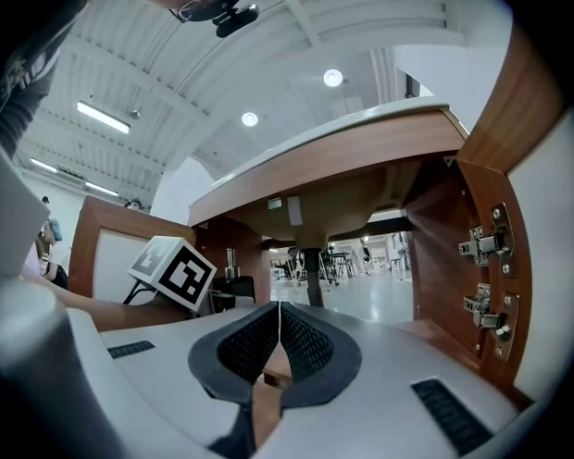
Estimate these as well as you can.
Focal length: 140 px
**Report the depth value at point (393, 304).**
about 33.5 inches

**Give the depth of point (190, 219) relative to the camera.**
about 13.0 inches

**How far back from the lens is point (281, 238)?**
about 15.3 inches

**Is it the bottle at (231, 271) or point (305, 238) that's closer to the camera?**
the bottle at (231, 271)

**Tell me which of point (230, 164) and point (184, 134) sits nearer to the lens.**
point (184, 134)

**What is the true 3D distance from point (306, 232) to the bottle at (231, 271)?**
about 7.1 inches

